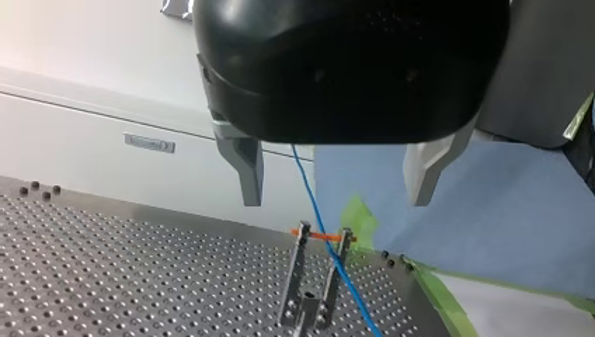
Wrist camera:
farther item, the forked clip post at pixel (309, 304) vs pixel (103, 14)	Pixel (103, 14)
